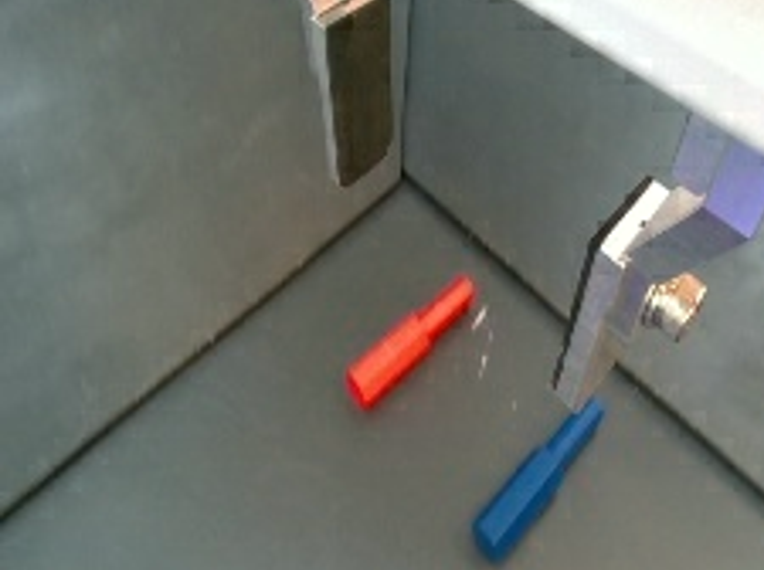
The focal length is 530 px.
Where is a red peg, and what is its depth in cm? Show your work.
Pixel: (415, 347)
Opposite edges: (352, 395), (468, 280)
Apparent size = √((468 − 352)² + (395 − 280)²) = 163 px
True size ≈ 10.2 cm
Distance = focal length × true size ÷ apparent size = 530 × 10.2 ÷ 163 = 33.2 cm
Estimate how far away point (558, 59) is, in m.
0.37
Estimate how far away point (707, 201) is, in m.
0.09
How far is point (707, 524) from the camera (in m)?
0.31
